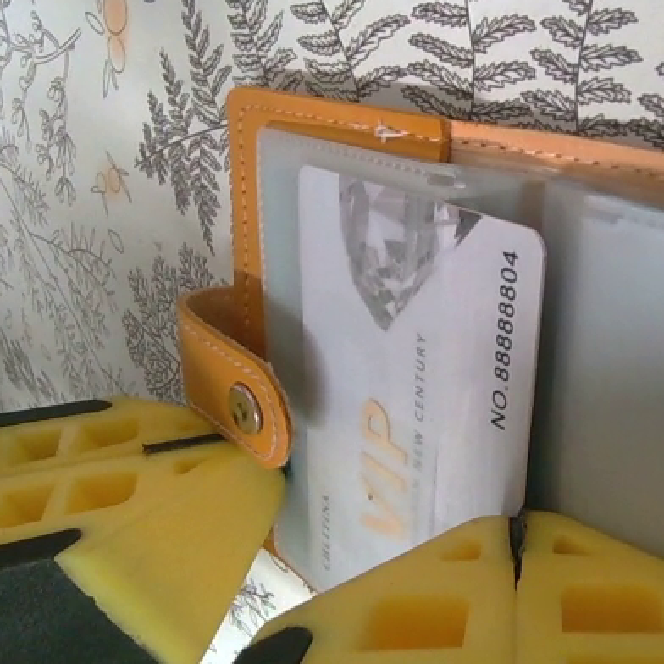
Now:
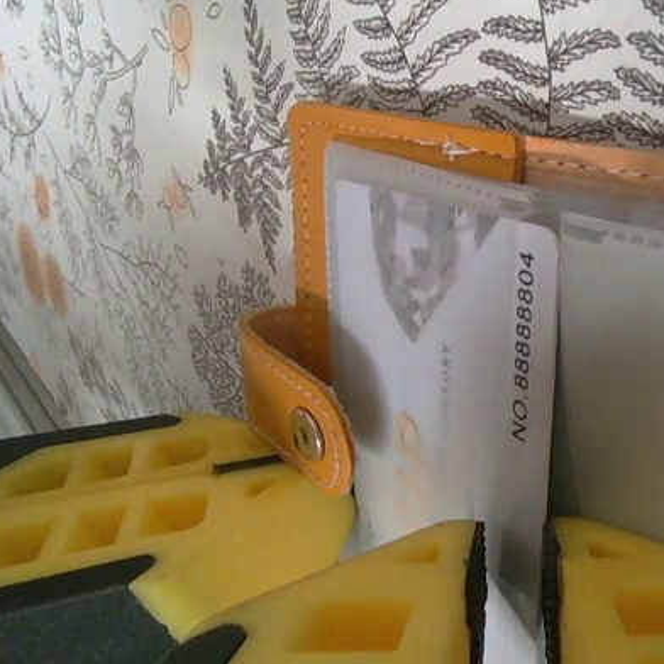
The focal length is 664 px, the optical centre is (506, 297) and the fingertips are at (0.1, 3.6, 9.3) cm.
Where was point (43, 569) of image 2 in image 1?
out of view
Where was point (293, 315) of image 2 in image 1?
[232, 295]
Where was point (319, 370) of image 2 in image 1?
[256, 346]
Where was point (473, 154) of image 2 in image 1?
[403, 137]
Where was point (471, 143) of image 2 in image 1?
[402, 126]
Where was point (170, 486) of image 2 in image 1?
[98, 466]
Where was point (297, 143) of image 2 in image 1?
[235, 126]
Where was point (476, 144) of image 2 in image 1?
[406, 128]
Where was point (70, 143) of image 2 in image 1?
out of view
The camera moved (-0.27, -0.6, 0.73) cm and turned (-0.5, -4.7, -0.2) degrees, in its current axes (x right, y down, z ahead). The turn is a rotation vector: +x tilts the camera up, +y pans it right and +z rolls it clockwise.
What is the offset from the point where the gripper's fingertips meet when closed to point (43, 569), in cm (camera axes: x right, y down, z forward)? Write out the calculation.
Match in image 1: out of view, so can't triangulate
Depth by eye ≈ 10.0 cm
Right of the camera ≈ -7.1 cm
Down from the camera ≈ 4.2 cm
Offset = (right, down, depth) − fingertips = (-7.1, 4.2, 10.0) − (0.1, 3.6, 9.3) = (-7.2, 0.6, 0.7) cm
Is that point where the fingertips would close? no
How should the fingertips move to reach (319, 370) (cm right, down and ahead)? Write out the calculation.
Match in image 1: (256, 346)
Lens distortion: small
Corrected for the turn = (256, 346) rotated by (0.5, 4.7, 0.2) degrees = (316, 338)
Disparity in y = 338 − 370 = -32 px
Pixels from centre = 338 − 297 = 41 px
Depth = (focal length × move down − pixels from centre × move ahead) ÷ disparity = (664 × (-0.6) − 41 × 0.73) ÷ (-32) = (-398.4 − 29.93) ÷ (-32) = -428.33 ÷ (-32) = 13.4 cm
Right of the camera = (x − centre x) × depth ÷ focal length = (319 − 506) × 13.4 ÷ 664 = -3.8 cm
Down from the camera = (y − centre y) × depth ÷ focal length = (370 − 297) × 13.4 ÷ 664 = 1.5 cm
Offset = (right, down, depth) − fingertips = (-3.8, 1.5, 13.4) − (0.1, 3.6, 9.3) = (-3.9, -2.1, 4.1) cm
Is that point where the fingertips would close? no
